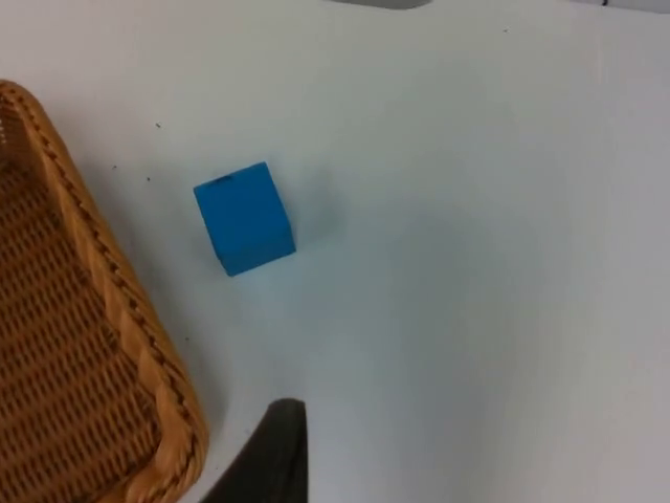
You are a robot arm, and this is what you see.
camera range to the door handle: not in frame
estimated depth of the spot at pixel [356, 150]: 470 millimeters
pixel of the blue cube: [244, 218]
